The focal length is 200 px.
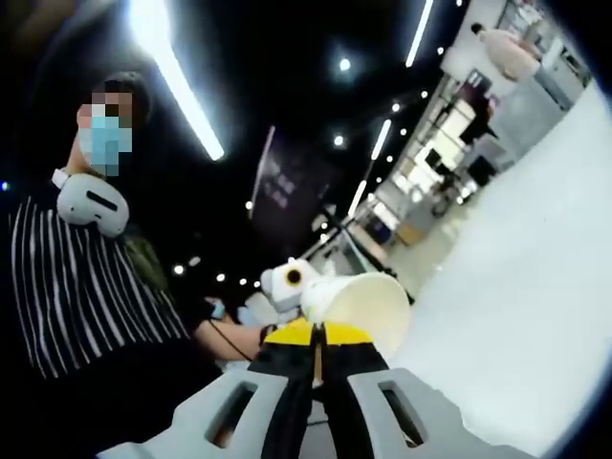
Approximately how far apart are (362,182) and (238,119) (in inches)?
161.45

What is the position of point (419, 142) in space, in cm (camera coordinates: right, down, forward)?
(280.1, -245.5, 464.9)

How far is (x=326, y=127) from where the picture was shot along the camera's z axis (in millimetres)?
2953

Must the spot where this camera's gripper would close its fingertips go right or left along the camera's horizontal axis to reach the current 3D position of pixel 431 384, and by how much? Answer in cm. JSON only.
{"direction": "right", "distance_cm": 20.9}

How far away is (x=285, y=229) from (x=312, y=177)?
329 millimetres

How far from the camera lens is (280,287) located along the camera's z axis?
27.7cm

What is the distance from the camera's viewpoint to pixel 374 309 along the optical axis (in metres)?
0.13

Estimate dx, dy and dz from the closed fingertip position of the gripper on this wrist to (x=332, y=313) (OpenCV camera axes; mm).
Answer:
(-1, -4, -6)

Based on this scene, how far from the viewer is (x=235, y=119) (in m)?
1.84

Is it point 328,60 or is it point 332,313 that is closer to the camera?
point 332,313

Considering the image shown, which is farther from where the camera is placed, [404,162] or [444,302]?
[404,162]

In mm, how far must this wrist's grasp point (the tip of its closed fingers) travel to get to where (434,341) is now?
431

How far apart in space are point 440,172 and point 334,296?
522.0cm

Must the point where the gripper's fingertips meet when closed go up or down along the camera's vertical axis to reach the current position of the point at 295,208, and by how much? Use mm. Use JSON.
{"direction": "up", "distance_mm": 156}

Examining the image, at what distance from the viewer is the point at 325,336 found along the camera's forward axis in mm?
96

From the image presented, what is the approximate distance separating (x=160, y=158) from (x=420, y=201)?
17.638ft

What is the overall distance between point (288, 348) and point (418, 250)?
16.809 feet

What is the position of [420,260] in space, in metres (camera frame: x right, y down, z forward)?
(2.160, 0.577, 3.825)

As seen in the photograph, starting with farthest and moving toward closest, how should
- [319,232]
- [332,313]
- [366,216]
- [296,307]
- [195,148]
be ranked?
[319,232], [366,216], [195,148], [296,307], [332,313]

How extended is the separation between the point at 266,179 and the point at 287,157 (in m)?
0.19

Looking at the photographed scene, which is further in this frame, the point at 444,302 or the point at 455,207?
the point at 455,207

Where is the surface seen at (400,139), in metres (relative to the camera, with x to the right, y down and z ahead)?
(2.378, -2.669, 5.000)

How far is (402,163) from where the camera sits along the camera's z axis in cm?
509.0

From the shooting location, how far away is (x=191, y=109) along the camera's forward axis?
1160 mm

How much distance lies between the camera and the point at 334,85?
2304mm

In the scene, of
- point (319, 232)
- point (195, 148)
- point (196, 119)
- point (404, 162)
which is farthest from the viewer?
point (319, 232)

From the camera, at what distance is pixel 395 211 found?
208.78 inches
